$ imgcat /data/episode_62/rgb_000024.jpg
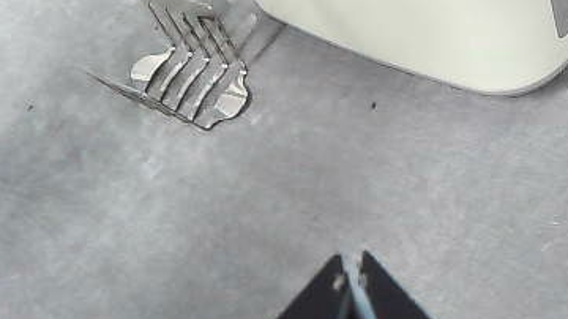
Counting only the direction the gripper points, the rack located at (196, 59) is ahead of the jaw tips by 16.6 in.
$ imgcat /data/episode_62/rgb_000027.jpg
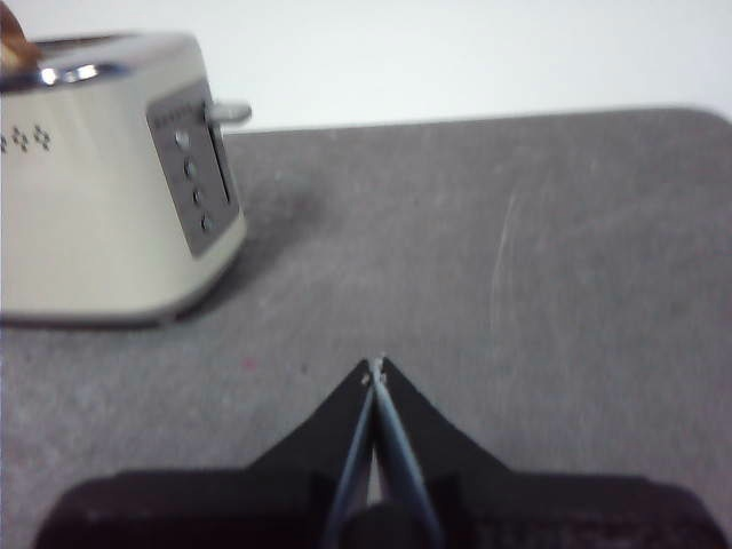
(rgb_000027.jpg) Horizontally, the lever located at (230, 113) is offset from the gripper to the left.
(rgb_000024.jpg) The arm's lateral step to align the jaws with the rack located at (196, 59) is 4.7 in to the left.
